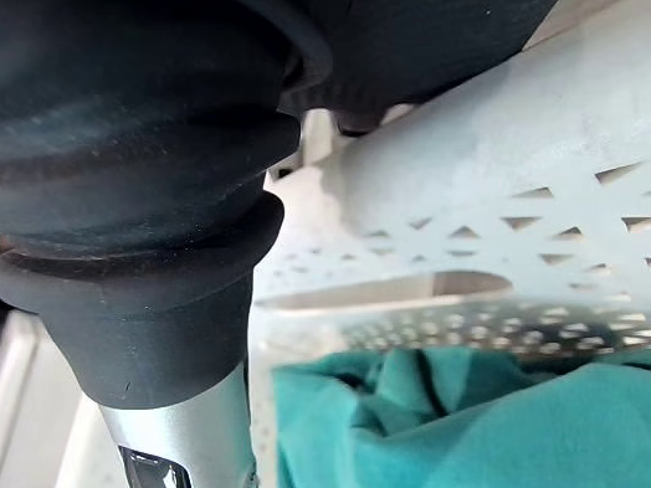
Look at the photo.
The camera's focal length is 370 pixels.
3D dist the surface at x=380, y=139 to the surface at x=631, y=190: 0.05 meters
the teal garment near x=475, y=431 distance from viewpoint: 0.13 meters
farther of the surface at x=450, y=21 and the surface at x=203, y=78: the surface at x=450, y=21
